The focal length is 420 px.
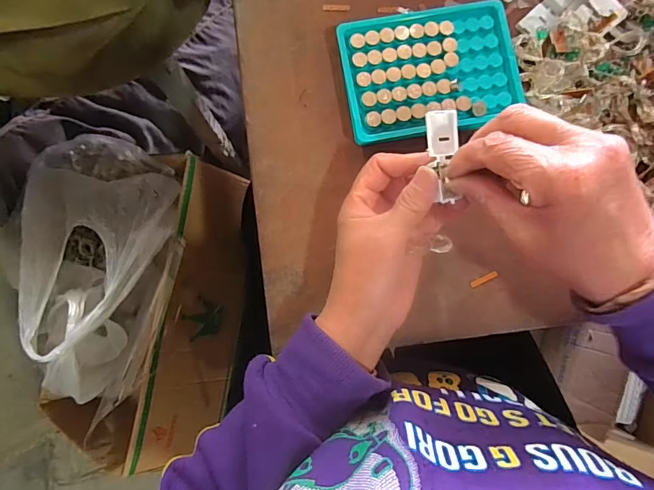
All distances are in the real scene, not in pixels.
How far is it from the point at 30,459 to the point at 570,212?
3.751 feet

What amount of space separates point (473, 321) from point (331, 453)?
144 mm

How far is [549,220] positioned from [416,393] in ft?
0.481

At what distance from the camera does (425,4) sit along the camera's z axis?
34.5 centimetres

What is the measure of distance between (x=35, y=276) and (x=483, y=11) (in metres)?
0.467

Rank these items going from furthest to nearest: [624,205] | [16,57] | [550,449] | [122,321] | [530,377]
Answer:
1. [122,321]
2. [530,377]
3. [16,57]
4. [550,449]
5. [624,205]

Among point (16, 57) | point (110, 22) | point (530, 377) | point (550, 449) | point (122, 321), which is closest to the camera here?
point (550, 449)

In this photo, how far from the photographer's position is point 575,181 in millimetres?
191

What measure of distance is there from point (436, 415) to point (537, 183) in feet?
0.520

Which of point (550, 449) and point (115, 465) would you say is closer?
point (550, 449)

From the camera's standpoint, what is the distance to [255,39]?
1.114 ft

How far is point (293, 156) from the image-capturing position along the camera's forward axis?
0.331 metres

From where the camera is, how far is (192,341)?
1.869ft

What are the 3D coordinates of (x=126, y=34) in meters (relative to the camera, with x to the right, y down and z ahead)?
(-0.195, -0.205, 0.406)

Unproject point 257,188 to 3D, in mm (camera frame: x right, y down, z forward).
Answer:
(-55, -44, 328)

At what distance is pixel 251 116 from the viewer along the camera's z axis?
33.5cm

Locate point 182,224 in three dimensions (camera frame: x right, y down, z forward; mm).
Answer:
(-193, -27, 556)

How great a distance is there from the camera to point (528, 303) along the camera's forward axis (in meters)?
0.317

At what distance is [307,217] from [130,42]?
0.896 ft

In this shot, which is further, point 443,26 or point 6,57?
point 6,57

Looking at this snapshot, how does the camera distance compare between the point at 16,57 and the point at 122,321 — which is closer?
the point at 16,57

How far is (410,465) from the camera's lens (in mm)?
222

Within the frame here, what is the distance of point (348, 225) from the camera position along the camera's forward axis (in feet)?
0.916
